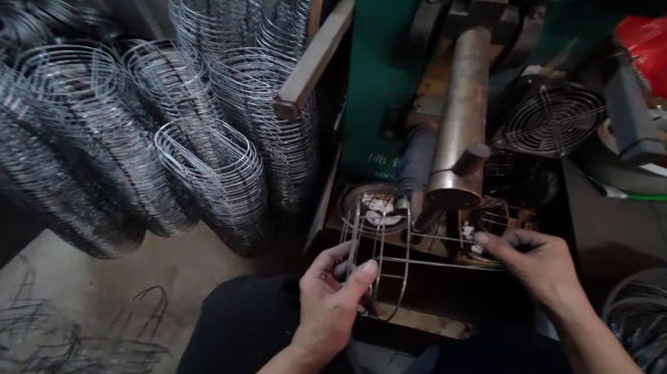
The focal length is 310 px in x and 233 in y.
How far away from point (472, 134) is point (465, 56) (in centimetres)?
15.3

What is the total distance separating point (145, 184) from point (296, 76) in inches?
24.03

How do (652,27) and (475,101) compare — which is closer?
(475,101)

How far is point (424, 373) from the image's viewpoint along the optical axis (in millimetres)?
629

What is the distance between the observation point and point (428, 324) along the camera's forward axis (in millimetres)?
800

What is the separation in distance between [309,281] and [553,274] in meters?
0.242

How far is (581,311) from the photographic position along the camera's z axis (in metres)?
0.286

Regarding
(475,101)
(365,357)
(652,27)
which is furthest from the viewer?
(365,357)

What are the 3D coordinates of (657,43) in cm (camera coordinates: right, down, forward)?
(46.8, -27.5, 42.2)

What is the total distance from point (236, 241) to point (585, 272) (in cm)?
86.2

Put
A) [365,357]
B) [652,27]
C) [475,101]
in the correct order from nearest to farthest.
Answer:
1. [475,101]
2. [652,27]
3. [365,357]

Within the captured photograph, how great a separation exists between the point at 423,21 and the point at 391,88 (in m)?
0.187

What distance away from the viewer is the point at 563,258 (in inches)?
12.09

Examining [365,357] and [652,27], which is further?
[365,357]

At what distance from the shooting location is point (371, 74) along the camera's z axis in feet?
1.824

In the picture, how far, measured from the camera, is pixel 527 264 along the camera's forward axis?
31.2 centimetres

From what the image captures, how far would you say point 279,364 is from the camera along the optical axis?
0.963 ft

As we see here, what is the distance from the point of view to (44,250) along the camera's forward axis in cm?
102.5

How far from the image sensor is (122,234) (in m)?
1.002

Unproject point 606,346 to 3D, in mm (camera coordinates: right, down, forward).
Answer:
(248, 190, 274)

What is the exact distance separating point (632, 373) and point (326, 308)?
278 millimetres

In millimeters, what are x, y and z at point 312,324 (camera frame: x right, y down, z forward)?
(-19, 171, 300)
